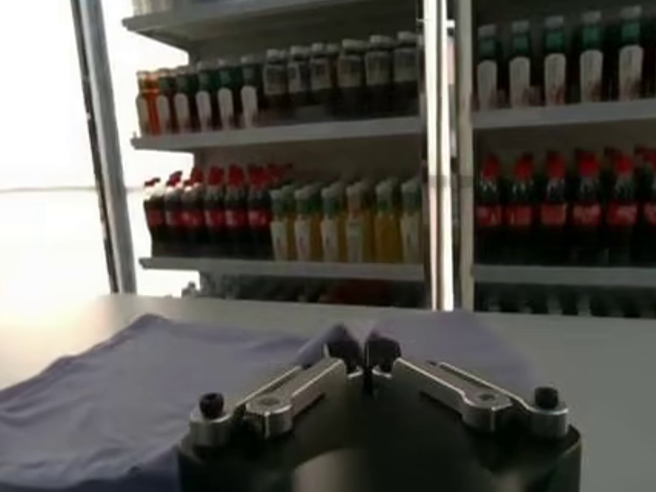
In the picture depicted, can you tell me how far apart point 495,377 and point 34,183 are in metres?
2.577

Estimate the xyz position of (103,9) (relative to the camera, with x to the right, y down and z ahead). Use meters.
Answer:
(-0.974, -1.025, 2.194)

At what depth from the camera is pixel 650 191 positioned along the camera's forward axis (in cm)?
101.9

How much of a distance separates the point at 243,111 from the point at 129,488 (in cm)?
117.5

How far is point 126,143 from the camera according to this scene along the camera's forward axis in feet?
7.373

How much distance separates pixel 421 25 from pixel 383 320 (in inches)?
25.98

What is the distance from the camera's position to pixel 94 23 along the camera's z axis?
2146 mm

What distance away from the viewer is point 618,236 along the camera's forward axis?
41.67 inches

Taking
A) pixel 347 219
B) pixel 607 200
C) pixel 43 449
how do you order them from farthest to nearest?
pixel 347 219 > pixel 607 200 > pixel 43 449

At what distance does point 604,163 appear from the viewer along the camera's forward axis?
1.142m

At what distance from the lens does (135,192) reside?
228.4 cm

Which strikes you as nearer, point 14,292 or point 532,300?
point 532,300

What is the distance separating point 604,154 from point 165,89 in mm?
1201

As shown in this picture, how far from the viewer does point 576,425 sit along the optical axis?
0.427 m

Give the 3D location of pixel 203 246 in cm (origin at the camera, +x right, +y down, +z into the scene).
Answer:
(-36.0, 0.2, 147.7)

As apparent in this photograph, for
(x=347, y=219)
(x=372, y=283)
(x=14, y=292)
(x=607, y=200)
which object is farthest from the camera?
(x=14, y=292)

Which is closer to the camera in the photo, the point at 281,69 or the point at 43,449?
the point at 43,449

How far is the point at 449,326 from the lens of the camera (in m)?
0.650

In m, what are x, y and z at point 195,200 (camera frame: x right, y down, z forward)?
(-0.374, -0.129, 1.444)

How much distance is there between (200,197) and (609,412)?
3.967 ft

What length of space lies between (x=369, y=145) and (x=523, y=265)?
64.7cm

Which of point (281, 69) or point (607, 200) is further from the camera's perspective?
point (281, 69)

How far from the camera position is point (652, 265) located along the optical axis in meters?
1.036
